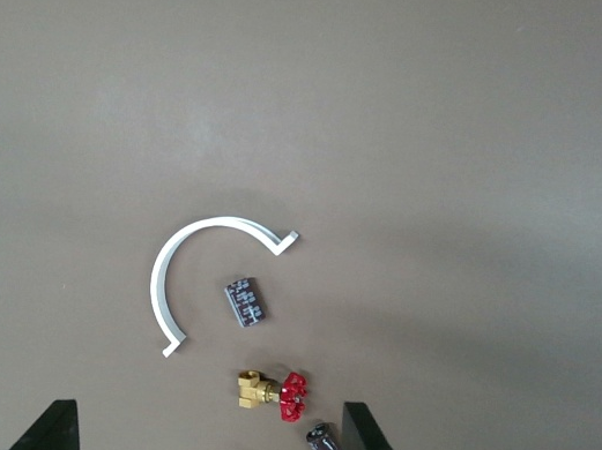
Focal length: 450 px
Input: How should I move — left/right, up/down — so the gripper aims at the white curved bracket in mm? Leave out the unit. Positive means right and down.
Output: +49, -48
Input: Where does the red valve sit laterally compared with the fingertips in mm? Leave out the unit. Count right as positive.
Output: +69
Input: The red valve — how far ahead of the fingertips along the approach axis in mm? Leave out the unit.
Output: 292
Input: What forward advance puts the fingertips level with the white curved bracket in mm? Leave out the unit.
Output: 296
